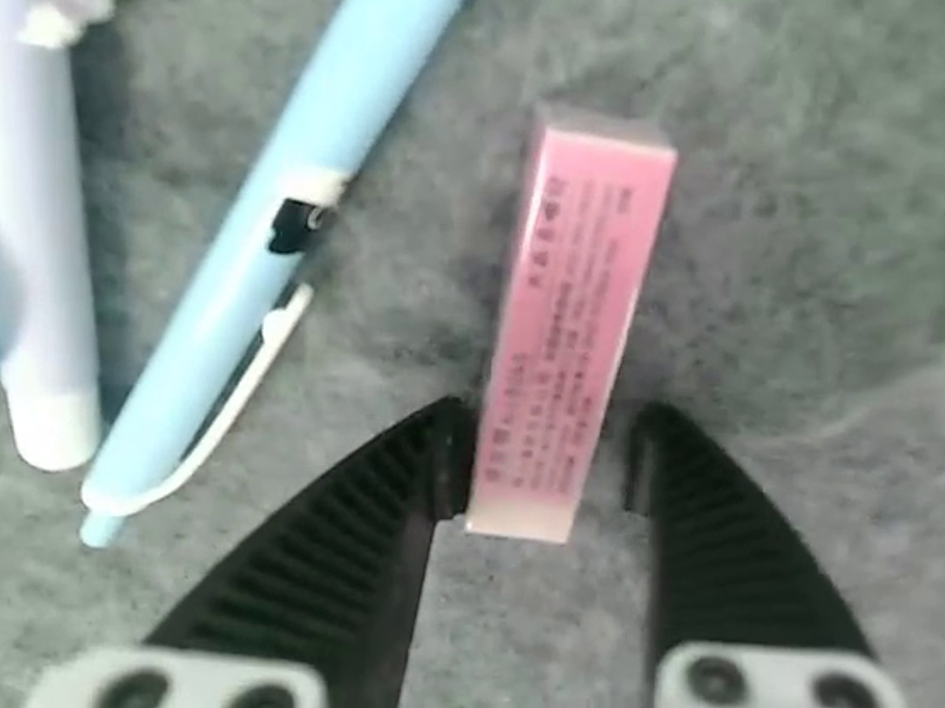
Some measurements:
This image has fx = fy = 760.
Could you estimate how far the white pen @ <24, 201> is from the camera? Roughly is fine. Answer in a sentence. Seen from the camera, the white pen @ <24, 201> lies at a depth of 4in.
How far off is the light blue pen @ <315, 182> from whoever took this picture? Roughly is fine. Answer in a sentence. Relative to the camera, the light blue pen @ <315, 182> sits at a depth of 4in.
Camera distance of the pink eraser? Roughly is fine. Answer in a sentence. The scene depth at the pink eraser is 4in.
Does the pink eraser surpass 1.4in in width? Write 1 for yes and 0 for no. 0
